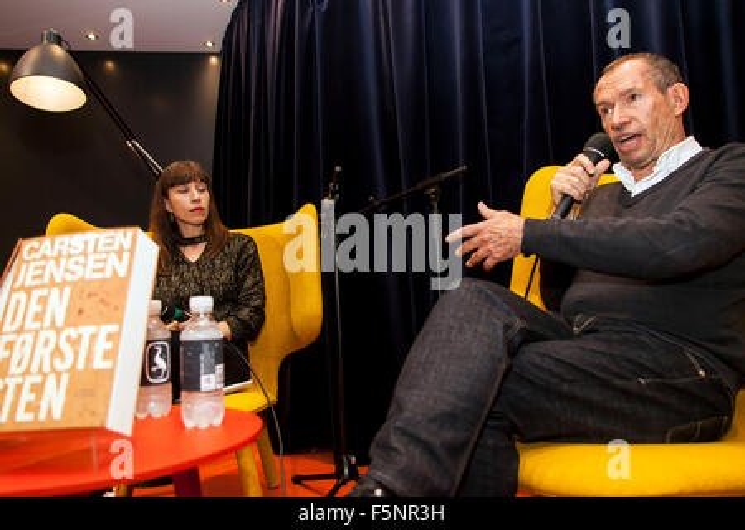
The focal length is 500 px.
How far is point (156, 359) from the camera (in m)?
0.979
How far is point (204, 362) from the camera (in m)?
0.896
